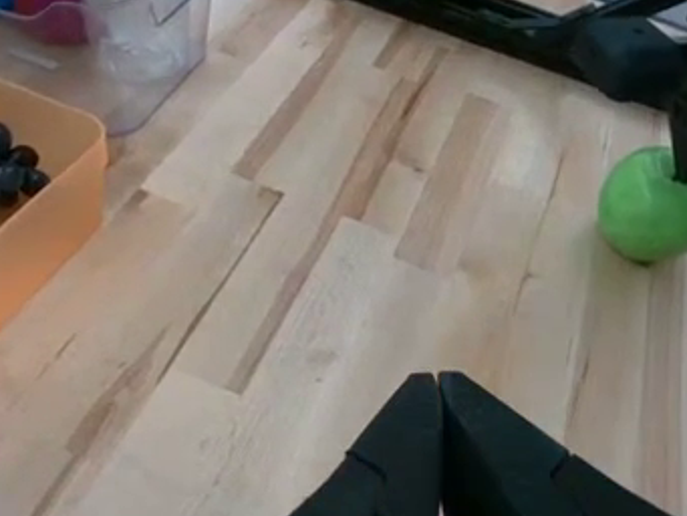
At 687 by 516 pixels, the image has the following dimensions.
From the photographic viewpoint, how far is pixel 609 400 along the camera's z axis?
39.0 cm

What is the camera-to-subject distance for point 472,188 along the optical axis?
1.636ft

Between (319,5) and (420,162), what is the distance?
226mm

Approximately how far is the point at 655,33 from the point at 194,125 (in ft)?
1.04

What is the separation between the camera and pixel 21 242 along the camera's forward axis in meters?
0.34

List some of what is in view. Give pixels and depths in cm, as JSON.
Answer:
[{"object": "green apple", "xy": [655, 214], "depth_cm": 42.6}]

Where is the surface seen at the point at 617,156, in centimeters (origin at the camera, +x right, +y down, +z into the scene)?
(23.7, -8.8, 55.5)

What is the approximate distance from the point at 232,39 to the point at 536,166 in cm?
28.3

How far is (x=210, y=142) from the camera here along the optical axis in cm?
48.8

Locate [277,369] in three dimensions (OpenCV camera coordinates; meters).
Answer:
(-0.037, 0.064, 0.372)

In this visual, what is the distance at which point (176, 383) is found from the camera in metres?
0.36

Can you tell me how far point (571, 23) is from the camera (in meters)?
0.59

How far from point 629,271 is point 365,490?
0.45 m

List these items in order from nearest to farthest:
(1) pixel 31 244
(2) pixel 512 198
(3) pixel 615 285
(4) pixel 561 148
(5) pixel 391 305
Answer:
(1) pixel 31 244 → (5) pixel 391 305 → (3) pixel 615 285 → (2) pixel 512 198 → (4) pixel 561 148

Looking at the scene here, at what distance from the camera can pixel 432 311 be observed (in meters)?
0.41

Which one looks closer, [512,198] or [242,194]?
[242,194]

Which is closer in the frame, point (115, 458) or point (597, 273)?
point (115, 458)

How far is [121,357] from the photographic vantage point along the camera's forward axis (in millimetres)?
363
